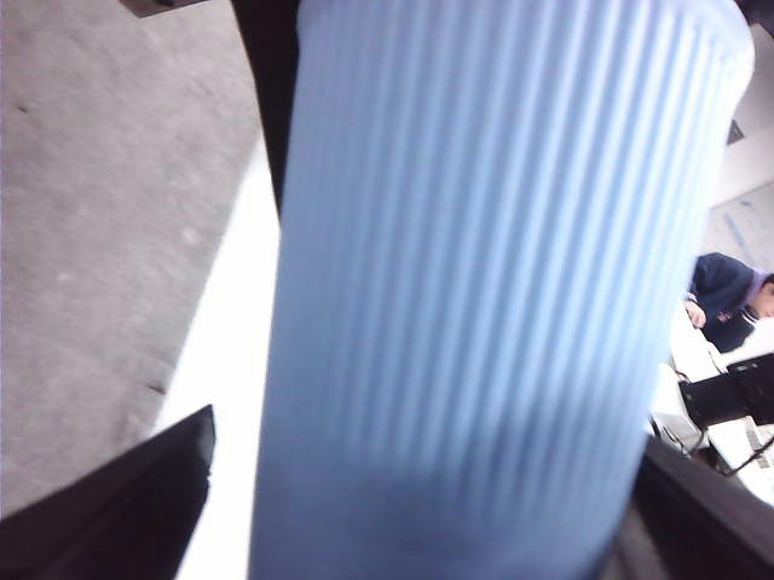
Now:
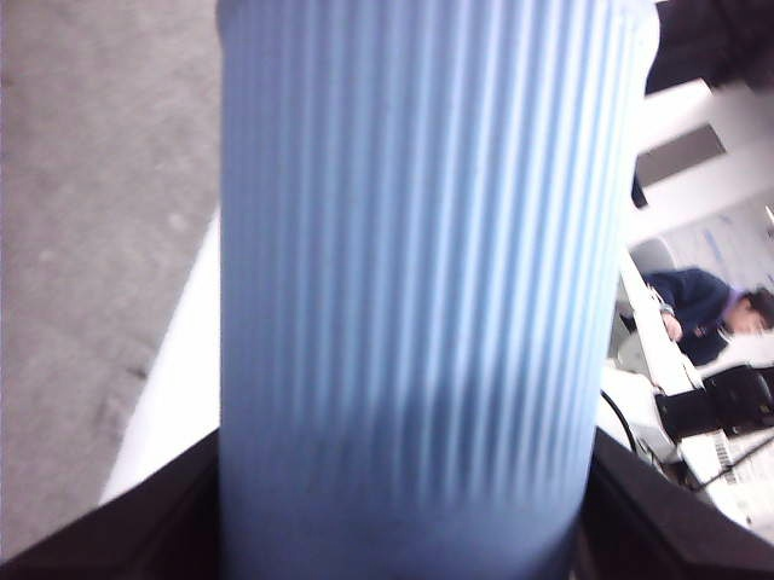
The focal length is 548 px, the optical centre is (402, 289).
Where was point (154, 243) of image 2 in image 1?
[169, 259]
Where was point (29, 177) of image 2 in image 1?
[46, 200]
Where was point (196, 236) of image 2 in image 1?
[209, 250]
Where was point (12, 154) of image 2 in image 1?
[28, 178]
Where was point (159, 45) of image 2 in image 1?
[168, 63]
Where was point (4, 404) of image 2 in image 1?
[27, 424]
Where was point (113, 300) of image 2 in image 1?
[130, 317]
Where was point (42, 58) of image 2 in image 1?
[55, 82]
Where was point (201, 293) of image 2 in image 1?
[216, 306]
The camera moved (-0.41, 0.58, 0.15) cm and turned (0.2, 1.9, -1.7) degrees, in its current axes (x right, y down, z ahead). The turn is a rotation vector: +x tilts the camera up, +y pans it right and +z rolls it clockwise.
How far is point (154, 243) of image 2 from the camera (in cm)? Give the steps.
In image 1: (169, 259)
Lens distortion: small
Without the rotation = (169, 259) rotated by (-0.2, -1.9, 1.7) degrees = (148, 253)
Shift in y = 253 - 243 = 10 px
Pixels from centre = 253 - 289 = -36 px
Depth = (focal length × move down - pixels from centre × move ahead) / shift = (548 × 0.58 - (-36) × 0.15) / 10 = (317.84 - (-5.4)) / 10 = 323.24 / 10 = 32.3 cm
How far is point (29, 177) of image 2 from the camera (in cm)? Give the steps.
In image 1: (46, 200)
Lens distortion: small
Without the rotation = (46, 200) rotated by (-0.2, -1.9, 1.7) degrees = (23, 189)
Shift in y = 189 - 177 = 12 px
Pixels from centre = 189 - 289 = -100 px
Depth = (focal length × move down - pixels from centre × move ahead) / shift = (548 × 0.58 - (-100) × 0.15) / 12 = (317.84 - (-15)) / 12 = 332.84 / 12 = 27.7 cm
